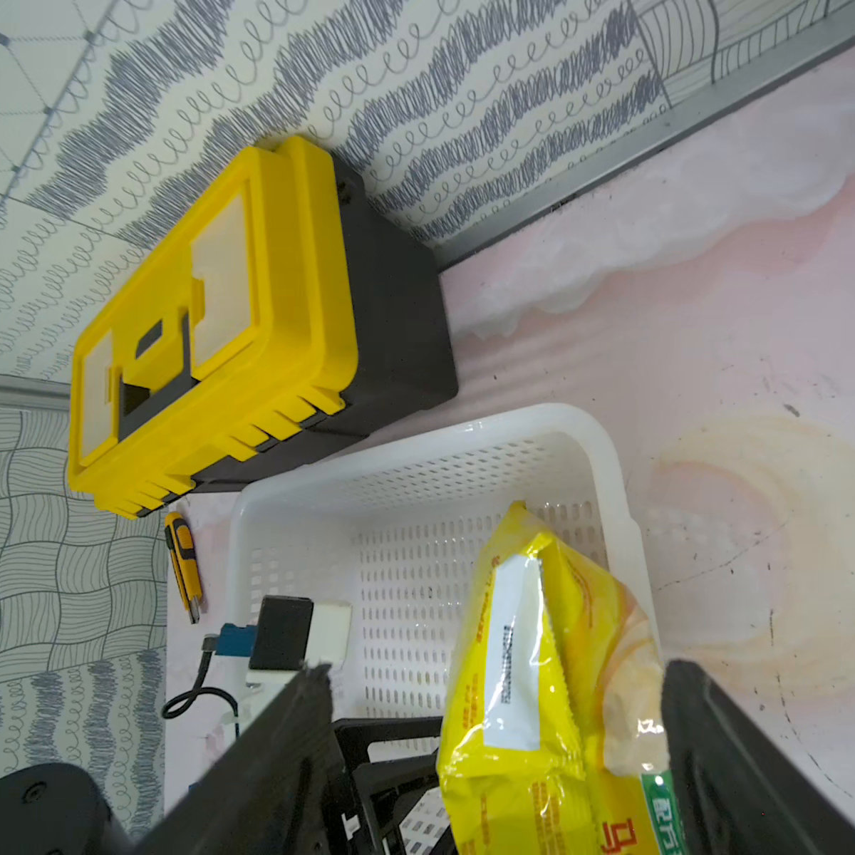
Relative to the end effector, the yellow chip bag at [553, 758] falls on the right.
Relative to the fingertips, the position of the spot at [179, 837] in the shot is lower.
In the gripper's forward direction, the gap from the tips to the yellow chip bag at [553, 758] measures 3.0cm.
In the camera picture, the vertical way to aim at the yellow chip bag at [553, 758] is down.
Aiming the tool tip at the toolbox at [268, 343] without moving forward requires 13.2cm to the left and 0.1cm up.
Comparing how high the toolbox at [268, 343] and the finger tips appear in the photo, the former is higher.
